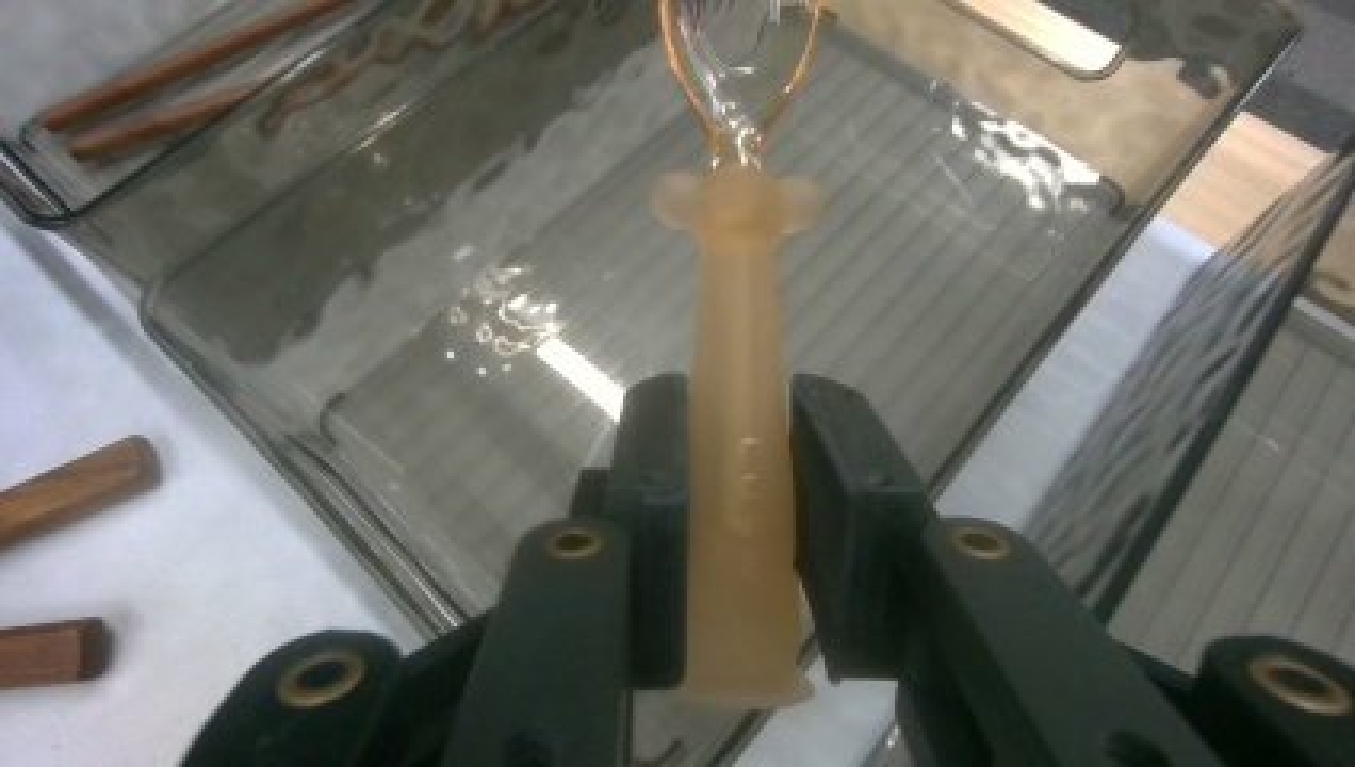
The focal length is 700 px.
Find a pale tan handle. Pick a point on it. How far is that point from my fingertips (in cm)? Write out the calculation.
Where the fingertips would meet: pixel (731, 437), depth ≈ 11.2 cm
Pale tan handle: pixel (736, 206), depth ≈ 9.0 cm
Forward = object depth − fingertip depth = 9.0 − 11.2 = -2.2 cm
Right of the fingertips ≈ -0.1 cm
Down from the fingertips ≈ -3.2 cm
Distance = √(forward² + right² + down²) = √((-2.2)² + (-0.1)² + (-3.2)²) = 3.9 cm
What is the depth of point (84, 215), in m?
0.159
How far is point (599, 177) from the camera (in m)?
0.254
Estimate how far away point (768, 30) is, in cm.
10.1
